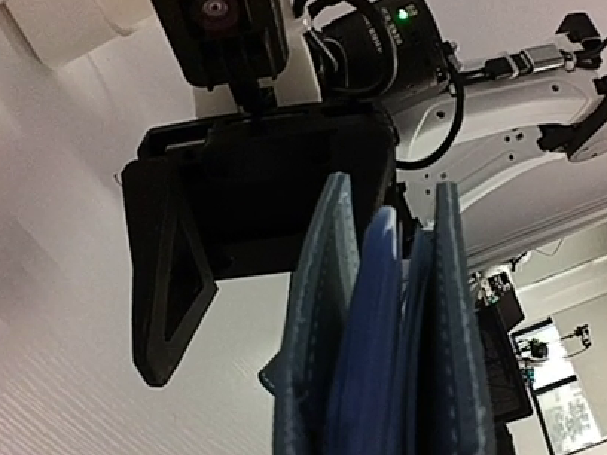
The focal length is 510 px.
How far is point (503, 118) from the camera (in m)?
0.34
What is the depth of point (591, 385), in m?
5.27
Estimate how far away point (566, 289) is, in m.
5.92
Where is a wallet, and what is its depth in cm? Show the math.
Position in the image: (383, 439)
Opposite edges: (273, 418), (487, 389)
Size in the image = √((487 - 273)² + (418 - 389)²) = 216 px
Physical size ≈ 2.5 cm
Distance from the camera = focal length × physical size / size in the image = 510 × 2.5 / 216 = 5.9 cm
